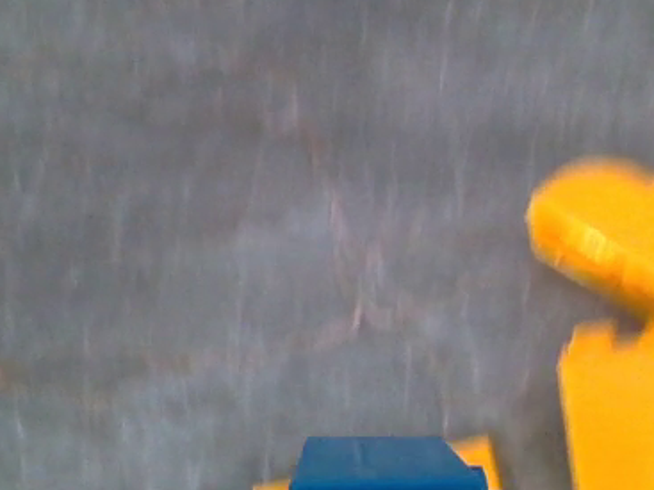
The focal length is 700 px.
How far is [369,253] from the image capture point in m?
0.201

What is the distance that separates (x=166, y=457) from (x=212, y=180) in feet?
0.277

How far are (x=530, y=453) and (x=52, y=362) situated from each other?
14.8 centimetres

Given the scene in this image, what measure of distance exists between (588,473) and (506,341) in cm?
4.9

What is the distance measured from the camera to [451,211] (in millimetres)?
196

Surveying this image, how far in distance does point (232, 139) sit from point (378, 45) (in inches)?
2.14

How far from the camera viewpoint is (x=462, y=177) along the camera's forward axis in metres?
0.198

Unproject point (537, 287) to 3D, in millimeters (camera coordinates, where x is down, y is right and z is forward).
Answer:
(11, 56, 181)

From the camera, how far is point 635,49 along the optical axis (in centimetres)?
19.1

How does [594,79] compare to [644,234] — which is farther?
[594,79]

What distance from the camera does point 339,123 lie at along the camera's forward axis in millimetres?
216

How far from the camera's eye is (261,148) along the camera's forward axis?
22.3 centimetres

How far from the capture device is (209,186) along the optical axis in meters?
0.225

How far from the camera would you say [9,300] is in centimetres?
23.8

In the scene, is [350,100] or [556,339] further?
[350,100]

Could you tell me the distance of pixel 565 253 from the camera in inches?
6.66

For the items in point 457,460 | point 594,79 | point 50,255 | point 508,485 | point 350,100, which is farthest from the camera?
point 50,255

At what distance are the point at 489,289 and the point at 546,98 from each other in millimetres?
58

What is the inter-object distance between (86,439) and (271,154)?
10.3 centimetres

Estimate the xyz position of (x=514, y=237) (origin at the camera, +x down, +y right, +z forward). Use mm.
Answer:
(-2, 51, 188)

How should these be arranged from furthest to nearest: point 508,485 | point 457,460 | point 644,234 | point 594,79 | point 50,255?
point 50,255, point 594,79, point 508,485, point 644,234, point 457,460

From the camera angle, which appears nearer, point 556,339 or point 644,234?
point 644,234

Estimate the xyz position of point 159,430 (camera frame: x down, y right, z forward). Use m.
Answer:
(0.054, -0.048, 0.207)
